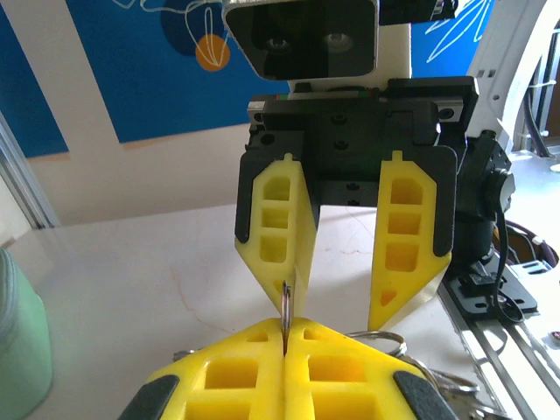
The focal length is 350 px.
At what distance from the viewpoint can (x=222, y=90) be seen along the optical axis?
63.8 centimetres

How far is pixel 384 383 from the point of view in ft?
0.20

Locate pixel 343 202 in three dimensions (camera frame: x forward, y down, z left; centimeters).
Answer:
(18.3, -0.4, -3.3)

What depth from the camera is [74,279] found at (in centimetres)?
50.9

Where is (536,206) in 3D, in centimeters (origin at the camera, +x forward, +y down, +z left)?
(47.9, -0.4, -36.1)

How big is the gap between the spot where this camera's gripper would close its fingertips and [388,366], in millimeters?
33

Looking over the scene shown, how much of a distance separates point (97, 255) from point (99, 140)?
0.26m

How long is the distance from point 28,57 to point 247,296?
60.4cm

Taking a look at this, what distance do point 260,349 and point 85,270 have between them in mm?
542

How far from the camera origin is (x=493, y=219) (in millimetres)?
346

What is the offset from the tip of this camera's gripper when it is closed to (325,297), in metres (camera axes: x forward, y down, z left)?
(0.299, 0.065, -0.049)

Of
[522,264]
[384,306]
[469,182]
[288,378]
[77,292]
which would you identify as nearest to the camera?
[288,378]

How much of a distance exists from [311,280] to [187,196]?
41.4 centimetres

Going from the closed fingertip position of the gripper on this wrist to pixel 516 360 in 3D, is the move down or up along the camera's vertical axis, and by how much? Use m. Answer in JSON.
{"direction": "down", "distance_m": 0.094}

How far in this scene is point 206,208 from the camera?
646mm

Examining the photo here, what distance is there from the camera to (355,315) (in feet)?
1.19

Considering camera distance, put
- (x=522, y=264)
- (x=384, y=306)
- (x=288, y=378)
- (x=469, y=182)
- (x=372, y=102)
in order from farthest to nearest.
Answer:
(x=522, y=264) > (x=469, y=182) > (x=372, y=102) > (x=384, y=306) > (x=288, y=378)

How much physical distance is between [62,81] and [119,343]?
52.2cm

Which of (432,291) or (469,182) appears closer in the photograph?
(432,291)

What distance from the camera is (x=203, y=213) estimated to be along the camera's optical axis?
63.1cm

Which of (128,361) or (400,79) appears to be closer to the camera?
(400,79)

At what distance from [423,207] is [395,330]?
25.5 centimetres

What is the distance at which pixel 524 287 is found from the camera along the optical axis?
14.05 inches

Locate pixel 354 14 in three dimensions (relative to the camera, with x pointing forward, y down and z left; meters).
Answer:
(0.091, -0.052, -0.020)

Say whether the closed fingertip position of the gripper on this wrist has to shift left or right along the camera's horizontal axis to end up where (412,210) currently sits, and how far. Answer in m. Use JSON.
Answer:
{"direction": "right", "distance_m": 0.045}

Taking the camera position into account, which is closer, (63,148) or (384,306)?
(384,306)

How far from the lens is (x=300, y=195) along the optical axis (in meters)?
0.14
